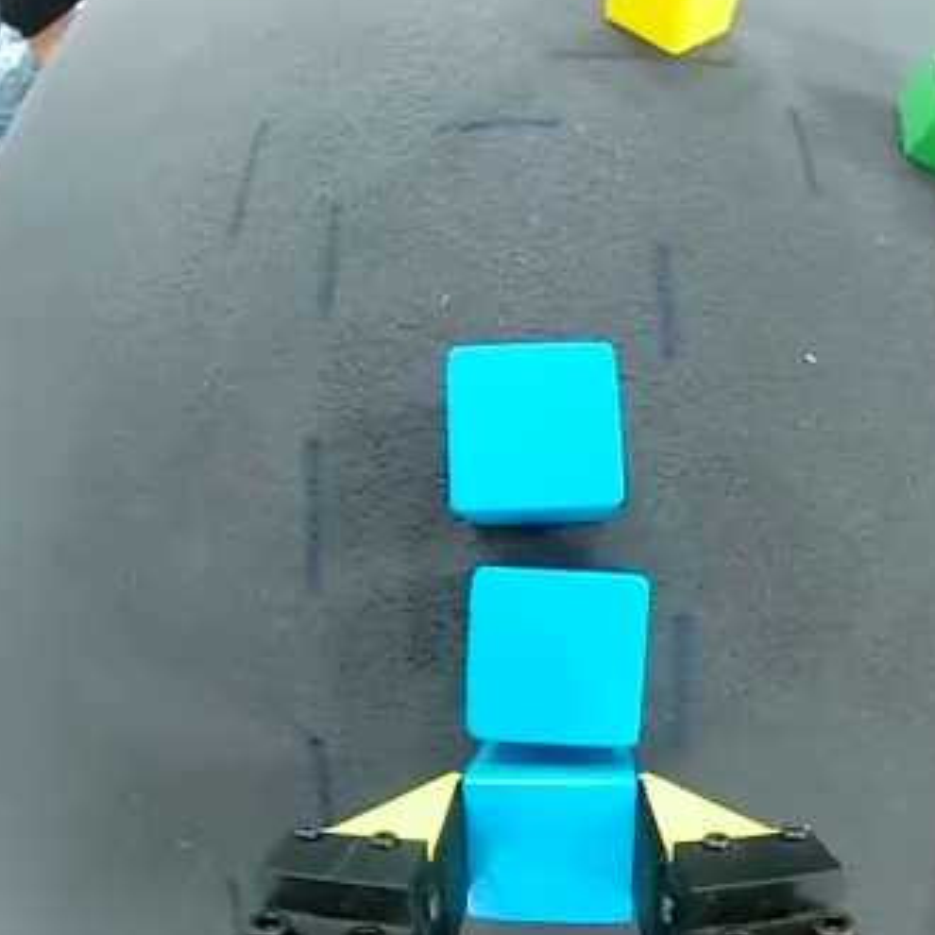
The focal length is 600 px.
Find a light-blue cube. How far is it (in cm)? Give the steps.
Pixel: (531, 403)
Edge pixels: (532, 343), (538, 521)
Size in the image = sqrt((538 - 532)^2 + (521 - 343)^2) = 178 px
Physical size ≈ 3.2 cm
Depth = focal length * physical size / size in the image = 600 * 3.2 / 178 = 10.8 cm
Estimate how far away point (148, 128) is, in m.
0.14
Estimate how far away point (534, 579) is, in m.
0.10
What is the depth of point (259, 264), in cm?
13.3
